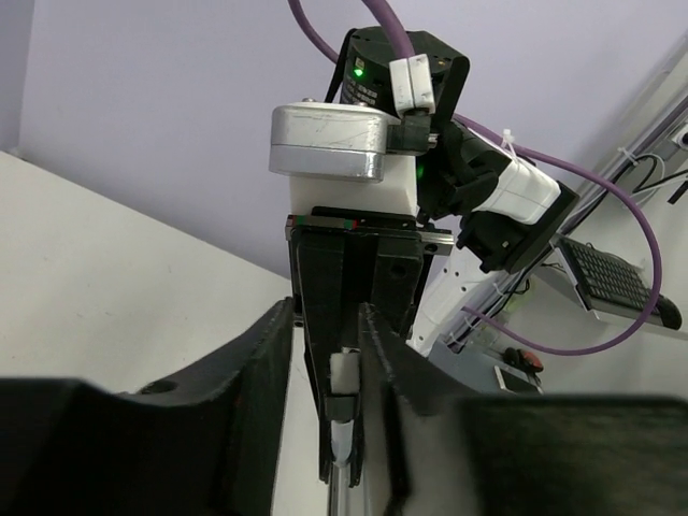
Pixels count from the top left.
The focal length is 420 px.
closest to cam between the surface at <396, 339> and the surface at <364, 208>?
the surface at <396, 339>
Find which of the surface at <473, 155> and the surface at <524, 140> lies farther from the camera.
the surface at <524, 140>
Could you estimate how far the surface at <73, 22> is from the camera? A rough figure will do.
69 centimetres
